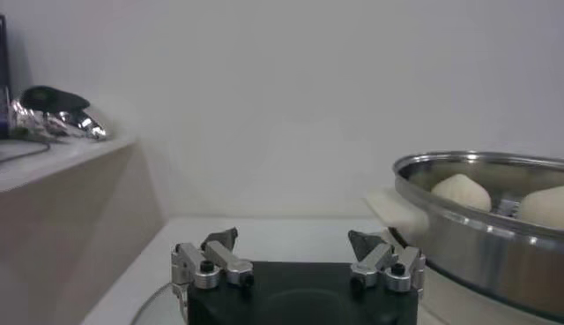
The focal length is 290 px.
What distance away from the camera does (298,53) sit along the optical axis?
23.97 inches

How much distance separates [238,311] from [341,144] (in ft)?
1.87

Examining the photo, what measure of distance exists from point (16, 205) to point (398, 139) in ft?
3.07

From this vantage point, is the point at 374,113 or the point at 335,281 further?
the point at 374,113

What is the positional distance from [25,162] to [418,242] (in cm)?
55.4

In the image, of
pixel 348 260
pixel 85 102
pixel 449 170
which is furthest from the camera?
pixel 85 102

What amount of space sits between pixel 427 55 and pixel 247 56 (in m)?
0.38

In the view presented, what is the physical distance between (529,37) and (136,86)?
2.749 feet

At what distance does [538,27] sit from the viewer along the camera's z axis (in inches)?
23.28

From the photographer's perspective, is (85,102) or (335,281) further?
(85,102)

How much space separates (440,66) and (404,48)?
0.292ft

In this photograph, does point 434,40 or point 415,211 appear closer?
point 415,211

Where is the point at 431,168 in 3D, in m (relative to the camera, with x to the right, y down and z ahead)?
(0.215, 0.007, 0.420)

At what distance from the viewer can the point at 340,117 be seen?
2.117 ft

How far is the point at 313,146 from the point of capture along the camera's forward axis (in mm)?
664

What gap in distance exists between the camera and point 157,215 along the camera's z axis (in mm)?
717

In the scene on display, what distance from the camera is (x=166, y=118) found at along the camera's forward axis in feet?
2.13

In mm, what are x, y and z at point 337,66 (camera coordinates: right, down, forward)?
(116, -205, 615)

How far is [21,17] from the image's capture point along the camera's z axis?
23.46 inches

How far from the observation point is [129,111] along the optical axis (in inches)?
25.43

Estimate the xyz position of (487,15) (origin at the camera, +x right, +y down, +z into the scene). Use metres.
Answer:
(0.418, -0.302, 0.586)

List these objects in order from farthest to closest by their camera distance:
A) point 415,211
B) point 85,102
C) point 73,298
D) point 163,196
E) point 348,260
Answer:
point 73,298 > point 163,196 > point 85,102 > point 348,260 > point 415,211

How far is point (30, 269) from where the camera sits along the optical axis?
0.76m
